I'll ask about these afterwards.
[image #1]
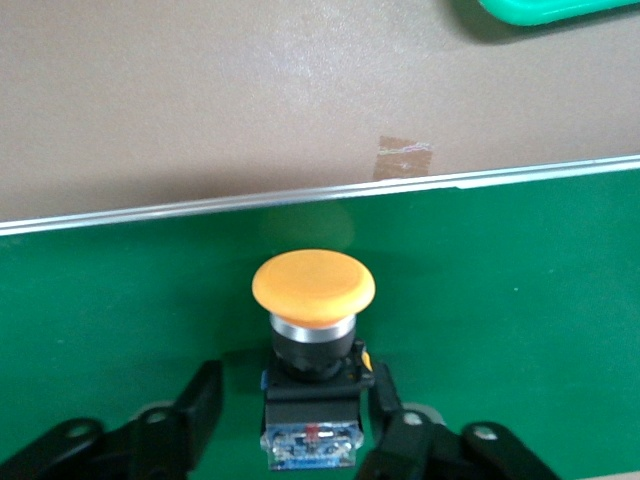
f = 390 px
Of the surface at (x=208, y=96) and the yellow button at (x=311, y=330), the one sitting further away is the surface at (x=208, y=96).
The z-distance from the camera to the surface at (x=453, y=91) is 197 millimeters.
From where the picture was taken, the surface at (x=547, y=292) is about 155 millimeters away.
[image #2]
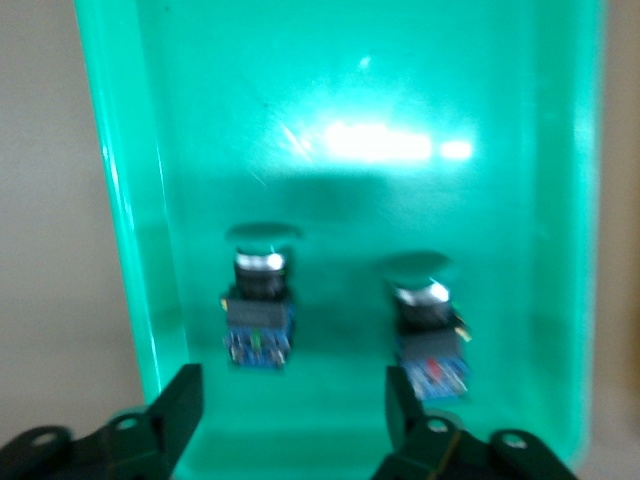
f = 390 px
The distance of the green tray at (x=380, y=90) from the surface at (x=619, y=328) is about 199 millimeters.
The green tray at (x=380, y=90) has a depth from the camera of 212 millimeters.
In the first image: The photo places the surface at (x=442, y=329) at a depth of 156 millimeters.
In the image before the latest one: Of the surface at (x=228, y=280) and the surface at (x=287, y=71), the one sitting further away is the surface at (x=287, y=71).
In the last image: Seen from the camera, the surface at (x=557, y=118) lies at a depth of 198 millimeters.
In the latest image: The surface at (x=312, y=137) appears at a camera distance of 219 millimeters.
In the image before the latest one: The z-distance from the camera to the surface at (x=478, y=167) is 209 millimeters.
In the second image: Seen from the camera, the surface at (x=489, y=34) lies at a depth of 204 millimeters.
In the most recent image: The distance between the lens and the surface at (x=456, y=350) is 207 millimeters.
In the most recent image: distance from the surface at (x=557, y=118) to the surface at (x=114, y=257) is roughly 265 millimeters
